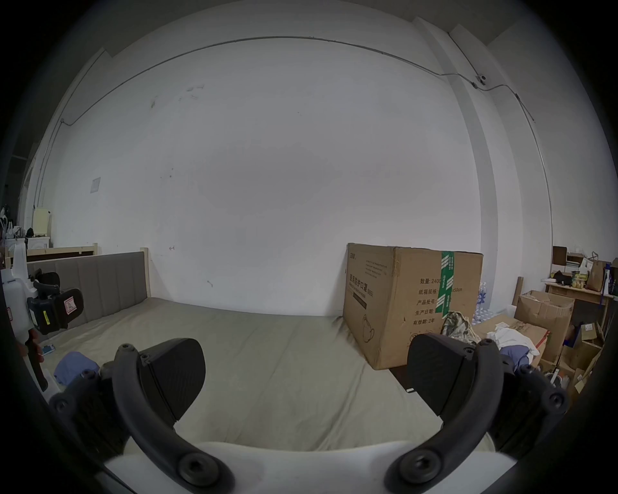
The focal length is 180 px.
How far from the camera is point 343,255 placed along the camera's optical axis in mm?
1185

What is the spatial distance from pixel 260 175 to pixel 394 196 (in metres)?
0.938

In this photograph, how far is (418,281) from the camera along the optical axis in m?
0.586

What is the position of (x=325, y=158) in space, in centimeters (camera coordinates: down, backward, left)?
(-60.9, -114.6, -11.4)

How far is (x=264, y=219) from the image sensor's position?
1.142 metres

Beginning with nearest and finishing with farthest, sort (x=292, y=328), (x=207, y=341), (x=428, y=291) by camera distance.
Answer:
1. (x=428, y=291)
2. (x=207, y=341)
3. (x=292, y=328)

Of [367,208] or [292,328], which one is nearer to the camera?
[292,328]

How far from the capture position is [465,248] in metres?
1.257

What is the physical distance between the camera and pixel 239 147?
43.53 inches

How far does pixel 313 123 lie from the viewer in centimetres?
112.9

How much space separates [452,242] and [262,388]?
1.640m

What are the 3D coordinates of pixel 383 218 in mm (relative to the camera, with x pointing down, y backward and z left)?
(-201, -1189, -512)

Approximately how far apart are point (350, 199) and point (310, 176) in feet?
1.003

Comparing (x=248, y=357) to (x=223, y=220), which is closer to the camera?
(x=248, y=357)

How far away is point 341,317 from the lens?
3.776 feet

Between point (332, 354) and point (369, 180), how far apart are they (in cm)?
108.7

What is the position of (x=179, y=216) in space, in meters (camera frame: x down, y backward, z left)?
(-0.227, -1.098, 0.940)

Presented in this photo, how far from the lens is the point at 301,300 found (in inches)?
46.46

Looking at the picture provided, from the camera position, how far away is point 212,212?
1.115m

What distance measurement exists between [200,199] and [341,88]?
4.668 ft

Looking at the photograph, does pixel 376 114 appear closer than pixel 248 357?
No

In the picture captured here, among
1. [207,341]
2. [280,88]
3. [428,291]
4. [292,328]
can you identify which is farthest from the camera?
[280,88]

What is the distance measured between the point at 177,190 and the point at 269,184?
72.1 centimetres
